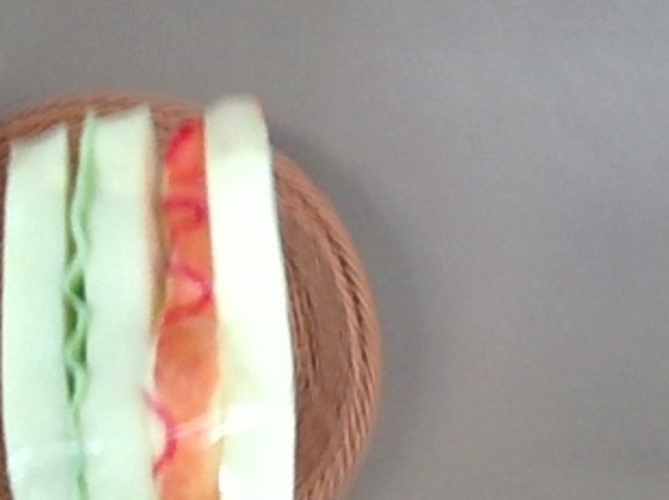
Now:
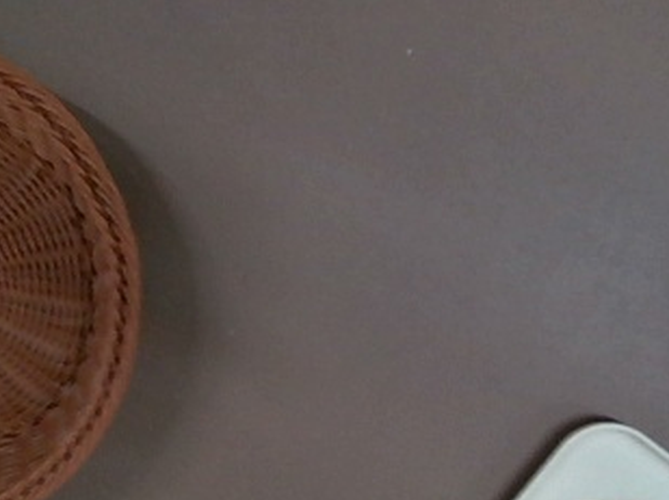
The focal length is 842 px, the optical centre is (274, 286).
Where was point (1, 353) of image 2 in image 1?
hidden
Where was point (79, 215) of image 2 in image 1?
hidden
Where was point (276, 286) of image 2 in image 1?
[467, 193]
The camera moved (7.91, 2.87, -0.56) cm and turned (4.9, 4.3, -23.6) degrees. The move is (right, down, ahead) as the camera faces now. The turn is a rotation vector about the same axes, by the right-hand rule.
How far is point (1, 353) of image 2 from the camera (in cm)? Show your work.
In image 1: hidden, so can't triangulate
Depth ≈ 50.5 cm
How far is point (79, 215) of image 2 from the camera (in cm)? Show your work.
In image 1: hidden, so can't triangulate
Depth ≈ 48.3 cm
